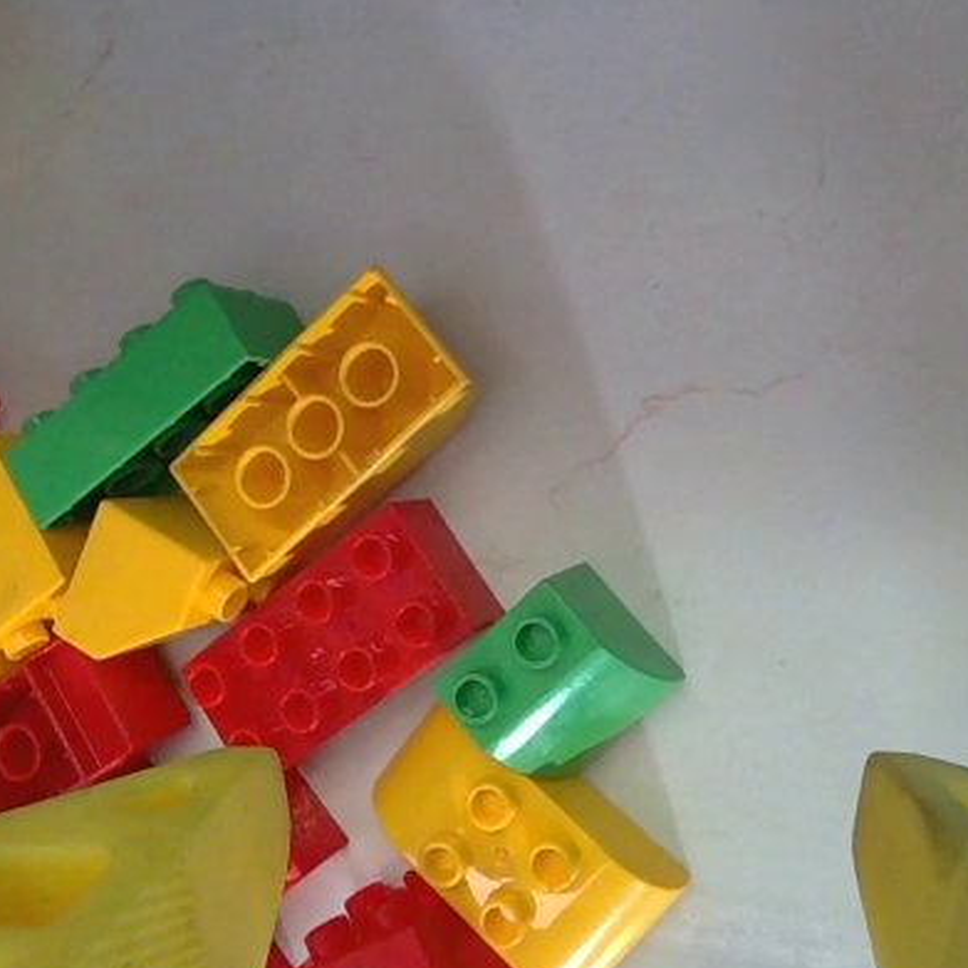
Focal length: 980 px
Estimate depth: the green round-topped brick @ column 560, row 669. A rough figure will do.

About 175 mm from the camera.

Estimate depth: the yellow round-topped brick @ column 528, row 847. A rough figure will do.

Looks like 187 mm.

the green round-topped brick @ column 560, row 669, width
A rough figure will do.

38 mm, roughly.

